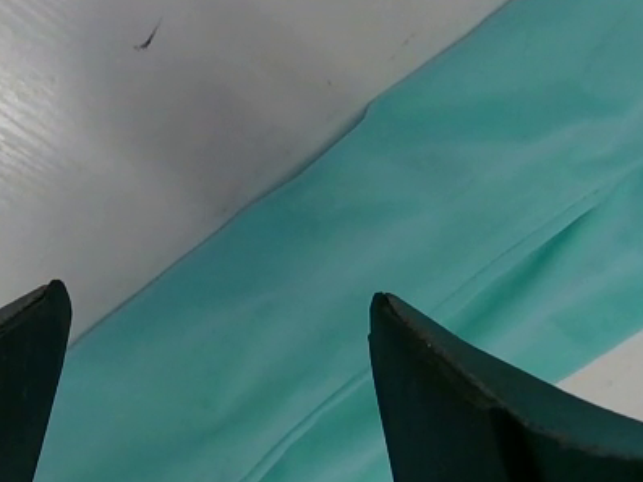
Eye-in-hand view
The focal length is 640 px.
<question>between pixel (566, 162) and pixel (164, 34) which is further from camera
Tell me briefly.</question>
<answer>Pixel (566, 162) is further.</answer>
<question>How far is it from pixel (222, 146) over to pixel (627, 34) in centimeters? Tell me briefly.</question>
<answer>It comes to 18.9 centimeters.</answer>
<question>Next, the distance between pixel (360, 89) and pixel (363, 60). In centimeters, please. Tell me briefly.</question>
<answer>My estimate is 1.2 centimeters.</answer>
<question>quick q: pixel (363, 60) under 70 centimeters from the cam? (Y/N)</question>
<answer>Y</answer>
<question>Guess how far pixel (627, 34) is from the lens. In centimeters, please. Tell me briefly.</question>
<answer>Maybe 30.0 centimeters.</answer>
